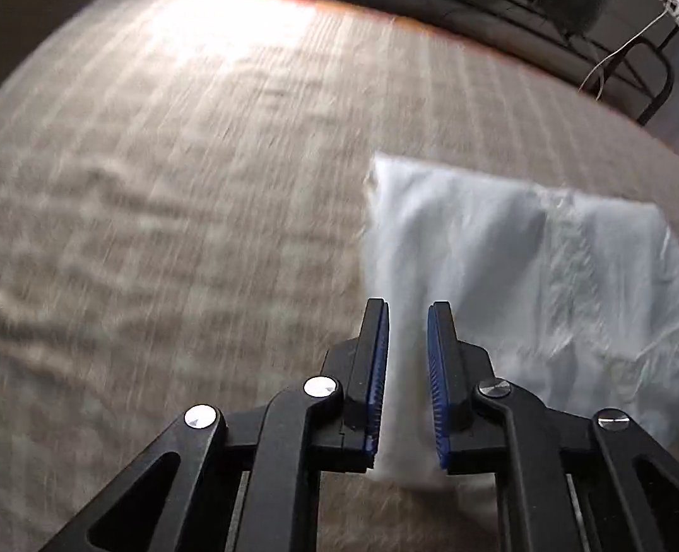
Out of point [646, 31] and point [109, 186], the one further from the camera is point [646, 31].
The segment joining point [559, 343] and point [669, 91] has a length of 124 cm.
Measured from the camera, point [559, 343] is 21 cm away.
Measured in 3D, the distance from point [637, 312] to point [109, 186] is 38 cm.
